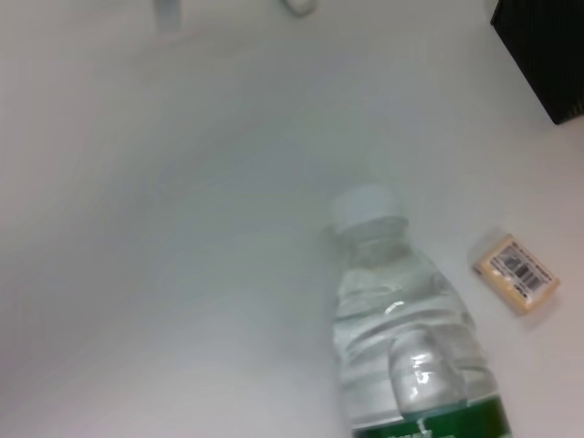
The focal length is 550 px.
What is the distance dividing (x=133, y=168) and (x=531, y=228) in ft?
0.667

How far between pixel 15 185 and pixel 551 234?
0.272 metres

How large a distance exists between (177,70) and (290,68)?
0.208 ft

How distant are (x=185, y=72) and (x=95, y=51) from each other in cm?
5.5

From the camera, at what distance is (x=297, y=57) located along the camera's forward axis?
1.017 ft

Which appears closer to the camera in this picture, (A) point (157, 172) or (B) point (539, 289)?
(B) point (539, 289)

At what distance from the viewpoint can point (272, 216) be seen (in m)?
0.279

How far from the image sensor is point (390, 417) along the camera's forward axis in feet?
0.682

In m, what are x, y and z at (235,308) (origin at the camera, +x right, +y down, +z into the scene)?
(-0.030, 0.042, 0.265)

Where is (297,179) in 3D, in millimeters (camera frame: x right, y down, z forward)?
(-1, -21, 285)

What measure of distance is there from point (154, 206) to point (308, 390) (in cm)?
12.0

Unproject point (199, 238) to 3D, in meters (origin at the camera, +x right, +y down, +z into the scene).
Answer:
(-0.050, 0.009, 0.277)

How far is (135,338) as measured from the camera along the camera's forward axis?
0.263 m

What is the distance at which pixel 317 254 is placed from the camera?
0.892 ft

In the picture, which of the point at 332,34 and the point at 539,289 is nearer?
the point at 539,289

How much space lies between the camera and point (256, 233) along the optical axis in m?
0.277

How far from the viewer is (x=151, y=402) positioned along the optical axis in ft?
0.833

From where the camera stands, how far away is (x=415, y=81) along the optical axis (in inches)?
11.82

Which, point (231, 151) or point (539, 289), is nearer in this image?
point (539, 289)

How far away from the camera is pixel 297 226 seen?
0.277m

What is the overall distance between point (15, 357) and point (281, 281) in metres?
0.130
